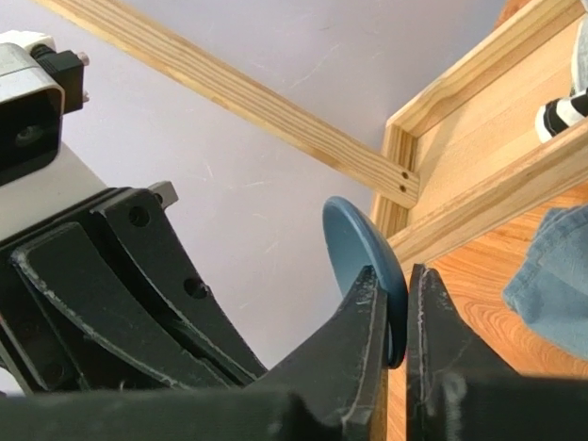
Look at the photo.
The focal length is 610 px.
(1) Is the point at 40,257 out past 16 cm from the camera?
Solution: Yes
(2) Are the camera and the point at 80,63 separated by more than 41 cm?
Solution: No
(3) Is it the case that the point at 420,184 is closer to the camera than the point at 380,302?
Solution: No
(4) Work out how far the point at 433,194 is from the point at 40,257.
Solution: ~59.5 cm
(5) How far away from the viewer does the point at 326,101 sit?
Solution: ~83.5 cm
(6) Estimate how far from the lens the point at 40,210 is.
Solution: ~23.0 cm
(7) Distance of the point at 420,184 relative to the point at 40,210?
Solution: ~61.4 cm
(8) Let me check the distance from the point at 326,101 to the point at 80,63.
Solution: ~64.0 cm
